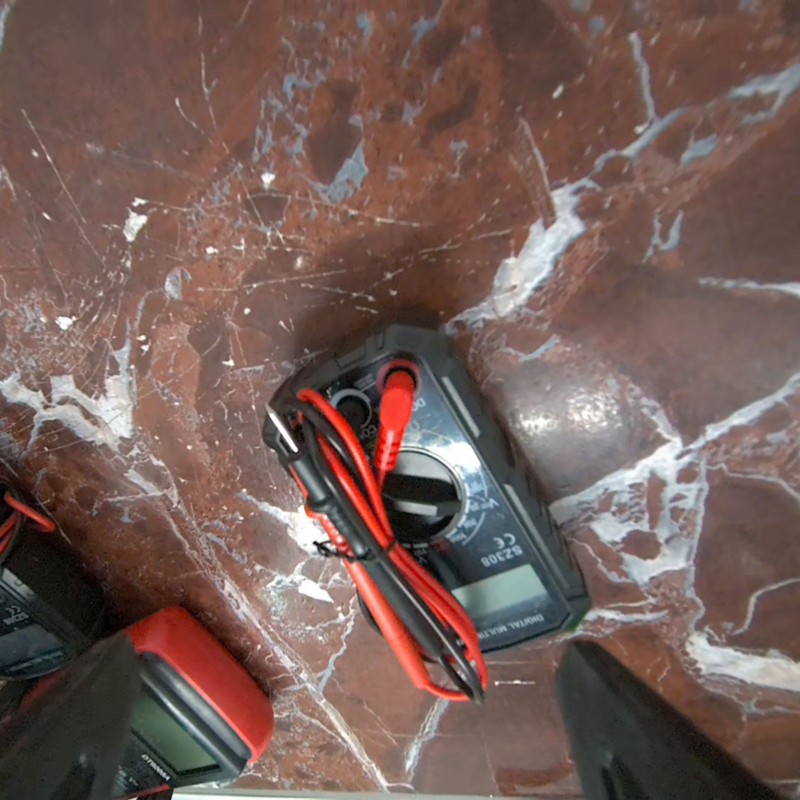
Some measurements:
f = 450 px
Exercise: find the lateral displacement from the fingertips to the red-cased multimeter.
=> left: 0.067 m
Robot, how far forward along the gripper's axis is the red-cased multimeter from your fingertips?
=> approximately 0.067 m
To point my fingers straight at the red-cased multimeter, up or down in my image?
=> down
